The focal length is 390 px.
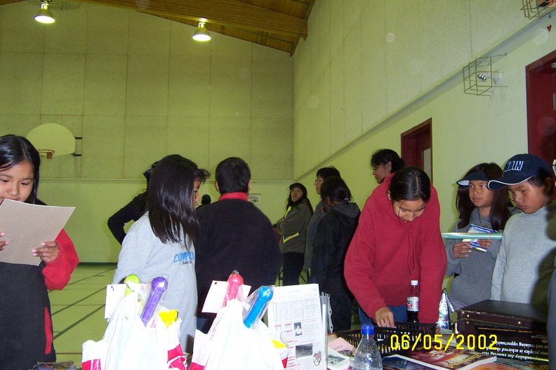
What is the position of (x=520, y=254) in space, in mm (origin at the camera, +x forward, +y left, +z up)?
(1577, -984, -281)

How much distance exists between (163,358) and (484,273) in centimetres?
177

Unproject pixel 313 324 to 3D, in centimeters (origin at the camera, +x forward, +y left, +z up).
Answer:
(114, -10, -41)

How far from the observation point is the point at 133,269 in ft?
4.62

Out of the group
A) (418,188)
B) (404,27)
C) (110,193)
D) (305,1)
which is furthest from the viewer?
(110,193)

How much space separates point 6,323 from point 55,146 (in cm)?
860

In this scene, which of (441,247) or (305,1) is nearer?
(441,247)

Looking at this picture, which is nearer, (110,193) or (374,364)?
(374,364)

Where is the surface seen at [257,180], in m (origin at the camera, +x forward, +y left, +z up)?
(9.98, 0.51, 0.12)

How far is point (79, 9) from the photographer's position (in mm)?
9945

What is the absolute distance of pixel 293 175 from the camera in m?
10.0

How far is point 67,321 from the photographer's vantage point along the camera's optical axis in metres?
4.23

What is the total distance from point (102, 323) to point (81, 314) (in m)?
0.58

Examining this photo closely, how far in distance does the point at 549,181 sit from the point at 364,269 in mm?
847

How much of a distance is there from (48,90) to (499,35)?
10328 millimetres

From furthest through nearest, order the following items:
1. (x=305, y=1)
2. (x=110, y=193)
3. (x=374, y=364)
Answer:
(x=110, y=193) → (x=305, y=1) → (x=374, y=364)

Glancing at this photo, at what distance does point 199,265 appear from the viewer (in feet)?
6.28

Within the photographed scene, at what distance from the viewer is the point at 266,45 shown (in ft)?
33.7

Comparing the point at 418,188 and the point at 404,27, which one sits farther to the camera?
the point at 404,27

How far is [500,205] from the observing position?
2051mm

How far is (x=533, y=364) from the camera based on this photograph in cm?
120

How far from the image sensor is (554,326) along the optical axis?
2.57ft

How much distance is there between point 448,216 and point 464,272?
3.65 feet
